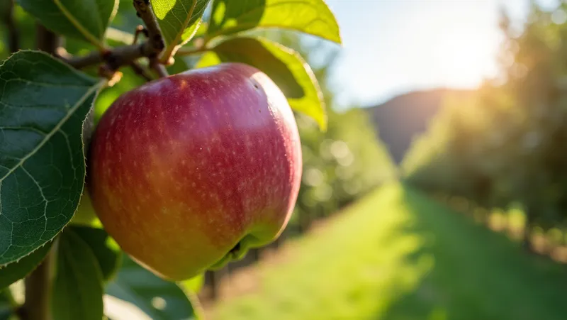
The apple @ (196,167) lies at roughly 0.24 m from the camera.
Along the camera's viewing axis, the green leaf @ (276,71) is 0.25 m out.
The spot at (215,211) is at a depth of 0.24 m.
From where the picture was taken, the spot at (135,217) is about 0.24 m away.
Judging by eye, the spot at (160,95) is 0.24 m from the camera.
